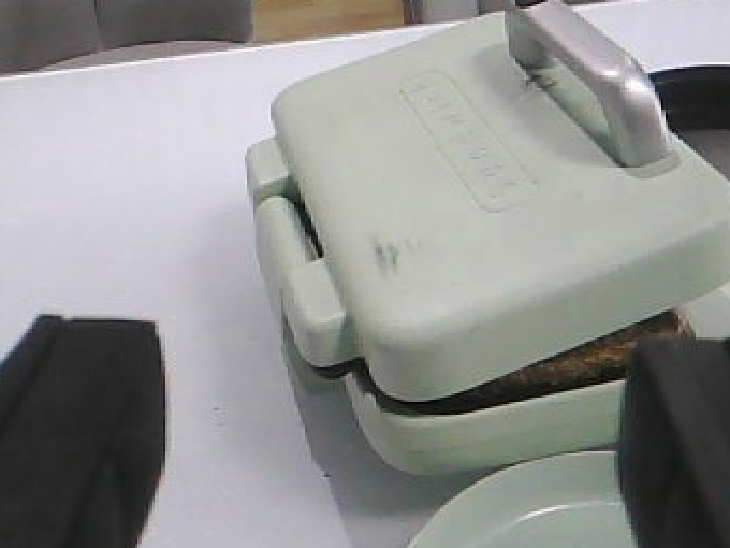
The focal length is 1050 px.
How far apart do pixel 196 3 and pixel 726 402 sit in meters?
1.732

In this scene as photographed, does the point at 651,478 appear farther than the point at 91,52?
No

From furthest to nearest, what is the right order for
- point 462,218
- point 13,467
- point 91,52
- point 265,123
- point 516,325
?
1. point 91,52
2. point 265,123
3. point 462,218
4. point 516,325
5. point 13,467

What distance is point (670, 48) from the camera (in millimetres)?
890

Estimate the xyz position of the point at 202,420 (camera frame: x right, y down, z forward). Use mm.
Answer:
(-77, 68, 517)

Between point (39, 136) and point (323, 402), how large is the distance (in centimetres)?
38.7

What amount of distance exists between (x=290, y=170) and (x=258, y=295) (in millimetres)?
94

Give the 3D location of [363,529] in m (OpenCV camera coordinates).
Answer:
(0.000, 0.105, 0.455)

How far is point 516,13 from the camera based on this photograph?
0.512 meters

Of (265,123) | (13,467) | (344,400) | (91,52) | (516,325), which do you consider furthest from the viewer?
(91,52)

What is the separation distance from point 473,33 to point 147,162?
0.279 metres

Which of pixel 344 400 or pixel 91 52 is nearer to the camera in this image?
pixel 344 400

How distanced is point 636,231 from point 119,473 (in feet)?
1.121

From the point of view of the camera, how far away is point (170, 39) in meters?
1.776

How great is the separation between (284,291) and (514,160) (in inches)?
4.66

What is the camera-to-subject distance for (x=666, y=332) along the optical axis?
0.443m

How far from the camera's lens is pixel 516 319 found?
1.330 feet

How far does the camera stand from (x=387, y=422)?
16.72 inches

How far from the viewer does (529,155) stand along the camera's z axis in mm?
470

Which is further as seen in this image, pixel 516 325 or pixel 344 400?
pixel 344 400

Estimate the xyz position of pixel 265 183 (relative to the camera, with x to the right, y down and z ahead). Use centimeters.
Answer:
(-5.1, -4.6, 54.1)

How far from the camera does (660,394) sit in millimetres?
100

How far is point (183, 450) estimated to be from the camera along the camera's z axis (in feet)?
1.640
